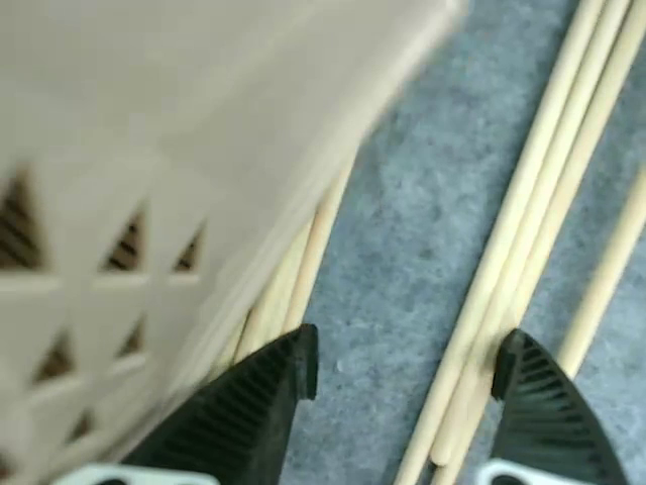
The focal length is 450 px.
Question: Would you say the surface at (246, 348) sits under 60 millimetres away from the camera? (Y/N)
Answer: N

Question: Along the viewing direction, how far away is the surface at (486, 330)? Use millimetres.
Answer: 132 millimetres

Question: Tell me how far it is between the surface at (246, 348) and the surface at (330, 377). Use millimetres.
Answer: 28 millimetres

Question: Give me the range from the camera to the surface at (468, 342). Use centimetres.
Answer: 13.3 centimetres

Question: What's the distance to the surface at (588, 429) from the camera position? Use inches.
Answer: 3.3 inches

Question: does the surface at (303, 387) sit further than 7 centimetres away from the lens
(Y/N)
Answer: Y

